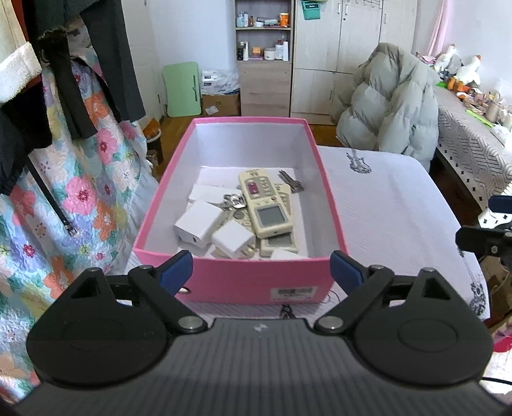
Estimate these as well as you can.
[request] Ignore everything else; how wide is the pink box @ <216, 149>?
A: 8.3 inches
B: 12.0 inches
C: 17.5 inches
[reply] A
